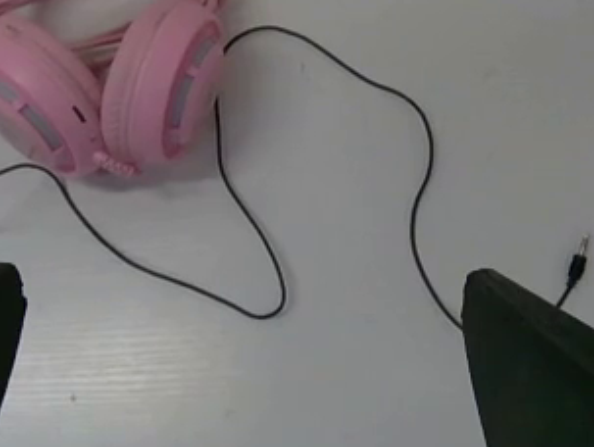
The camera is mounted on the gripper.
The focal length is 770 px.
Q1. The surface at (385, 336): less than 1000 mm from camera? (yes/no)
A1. Yes

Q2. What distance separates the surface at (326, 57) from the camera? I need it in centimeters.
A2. 52.1 cm

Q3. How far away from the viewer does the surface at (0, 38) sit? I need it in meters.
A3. 0.424 m

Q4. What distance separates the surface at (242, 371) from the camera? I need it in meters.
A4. 0.477 m

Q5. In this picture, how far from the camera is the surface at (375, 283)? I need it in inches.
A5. 19.1 in

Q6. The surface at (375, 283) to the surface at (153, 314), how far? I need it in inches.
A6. 5.5 in

